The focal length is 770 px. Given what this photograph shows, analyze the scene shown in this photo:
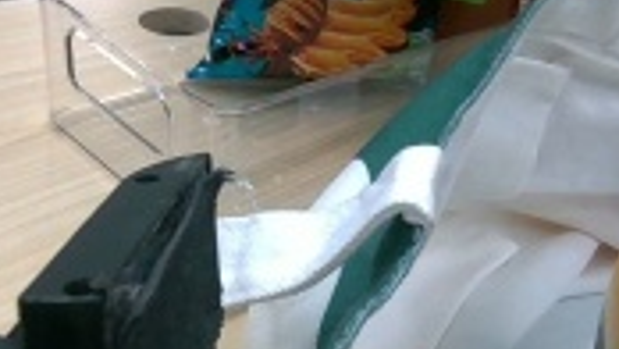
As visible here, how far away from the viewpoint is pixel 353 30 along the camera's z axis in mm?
428

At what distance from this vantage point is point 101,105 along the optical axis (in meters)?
0.385

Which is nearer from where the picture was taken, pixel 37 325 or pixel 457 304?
pixel 37 325

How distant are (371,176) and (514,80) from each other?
0.297 ft

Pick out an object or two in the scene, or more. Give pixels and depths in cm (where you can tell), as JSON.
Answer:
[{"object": "blue crisp bag", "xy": [318, 19], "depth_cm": 42.6}, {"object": "tray", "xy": [136, 51]}]

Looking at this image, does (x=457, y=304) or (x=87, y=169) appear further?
(x=87, y=169)

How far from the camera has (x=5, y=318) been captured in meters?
0.302

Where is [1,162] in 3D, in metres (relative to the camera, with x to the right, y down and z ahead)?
(-0.146, -0.006, 0.385)

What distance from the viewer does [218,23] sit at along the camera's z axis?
0.451m

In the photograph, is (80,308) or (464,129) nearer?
(80,308)

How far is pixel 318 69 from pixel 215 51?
2.43 inches

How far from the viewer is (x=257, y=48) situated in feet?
1.450

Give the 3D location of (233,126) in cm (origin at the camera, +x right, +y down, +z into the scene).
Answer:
(-2.8, -1.8, 29.7)

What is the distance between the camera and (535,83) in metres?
0.293

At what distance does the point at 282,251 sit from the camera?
190mm

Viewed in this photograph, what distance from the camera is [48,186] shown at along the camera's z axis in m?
0.373

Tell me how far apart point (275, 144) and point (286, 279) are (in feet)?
0.480

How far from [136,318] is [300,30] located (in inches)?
14.56
